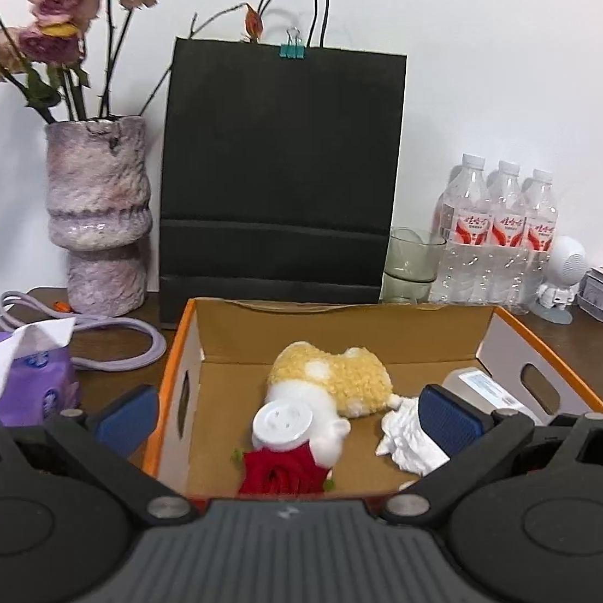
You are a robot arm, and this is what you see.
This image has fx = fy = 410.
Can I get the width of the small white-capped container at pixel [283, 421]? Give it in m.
0.040m
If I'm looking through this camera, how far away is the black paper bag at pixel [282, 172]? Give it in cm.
41.9cm
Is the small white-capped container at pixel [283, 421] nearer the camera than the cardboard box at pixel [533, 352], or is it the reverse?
the small white-capped container
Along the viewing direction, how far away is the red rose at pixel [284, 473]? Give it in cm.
23.7cm
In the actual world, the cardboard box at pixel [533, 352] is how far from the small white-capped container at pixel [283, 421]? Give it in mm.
256mm
